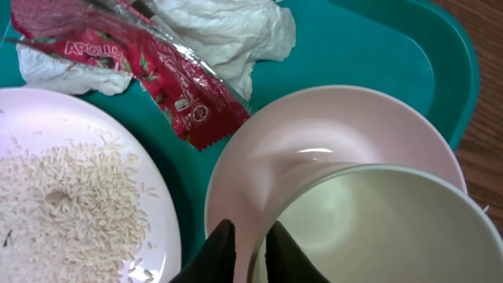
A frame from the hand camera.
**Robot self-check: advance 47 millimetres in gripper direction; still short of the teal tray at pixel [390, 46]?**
yes

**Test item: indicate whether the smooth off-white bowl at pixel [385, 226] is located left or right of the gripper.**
right

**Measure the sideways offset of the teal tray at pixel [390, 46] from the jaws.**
8.8 centimetres to the right

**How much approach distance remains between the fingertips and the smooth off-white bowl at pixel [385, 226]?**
1.5 centimetres

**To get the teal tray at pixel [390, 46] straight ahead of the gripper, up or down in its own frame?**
up

